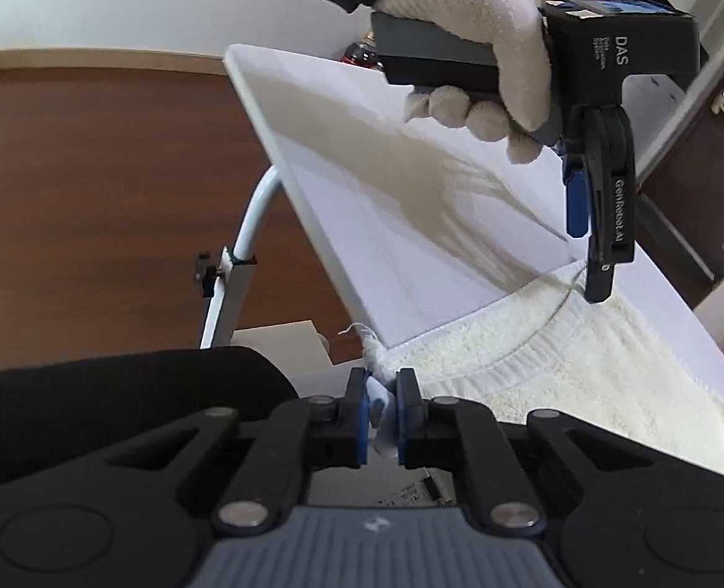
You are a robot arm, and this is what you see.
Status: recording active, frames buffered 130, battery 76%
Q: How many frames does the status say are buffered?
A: The status says 130 frames are buffered.
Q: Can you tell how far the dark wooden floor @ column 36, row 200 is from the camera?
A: 97 cm
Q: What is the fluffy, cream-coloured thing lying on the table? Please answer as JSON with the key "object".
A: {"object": "towel"}
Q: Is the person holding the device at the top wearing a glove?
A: Yes, the hand at the top is wearing a pale glove.
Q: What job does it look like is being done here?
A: Someone seems to be using two hand-held grippers to spread out or fold a towel on a table.
